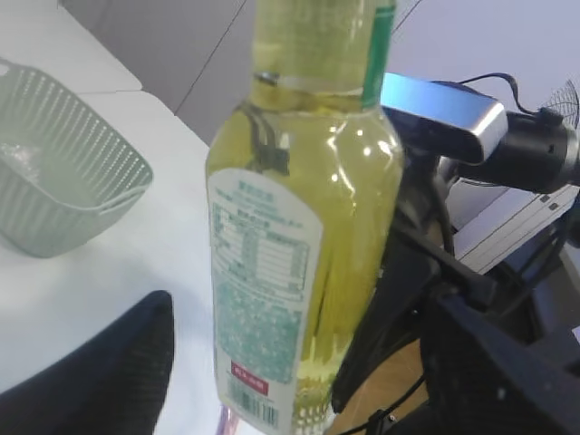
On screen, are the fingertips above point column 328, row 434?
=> yes
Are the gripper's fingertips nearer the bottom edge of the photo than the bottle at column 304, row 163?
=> yes
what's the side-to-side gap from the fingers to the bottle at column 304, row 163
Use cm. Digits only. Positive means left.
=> -0.2
